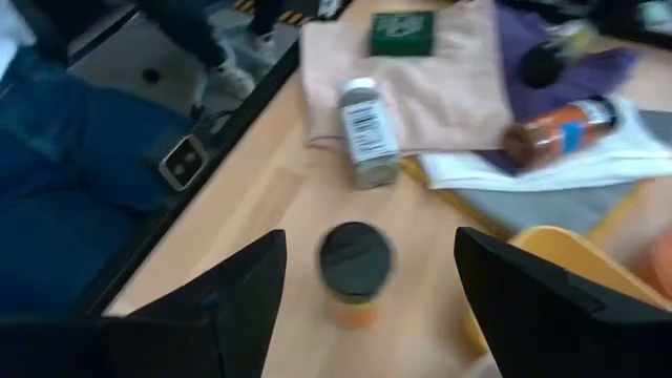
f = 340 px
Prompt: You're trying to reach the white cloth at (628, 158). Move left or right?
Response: right

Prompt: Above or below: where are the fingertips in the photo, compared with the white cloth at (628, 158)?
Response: below

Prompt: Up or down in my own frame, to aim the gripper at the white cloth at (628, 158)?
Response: down

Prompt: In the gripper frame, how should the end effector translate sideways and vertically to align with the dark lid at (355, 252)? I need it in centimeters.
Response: right by 0.1 cm, down by 4.6 cm

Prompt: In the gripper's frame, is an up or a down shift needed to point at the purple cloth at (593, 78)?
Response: up

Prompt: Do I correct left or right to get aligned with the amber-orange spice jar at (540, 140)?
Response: right

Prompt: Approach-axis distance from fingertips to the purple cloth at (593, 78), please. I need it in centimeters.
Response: about 30.5 cm

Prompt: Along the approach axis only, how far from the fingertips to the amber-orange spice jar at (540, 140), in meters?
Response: about 0.209 m

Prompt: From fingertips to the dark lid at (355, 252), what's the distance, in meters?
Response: about 0.087 m

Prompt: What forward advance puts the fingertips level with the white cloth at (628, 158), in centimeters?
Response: about 21.7 cm

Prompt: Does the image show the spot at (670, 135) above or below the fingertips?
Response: above

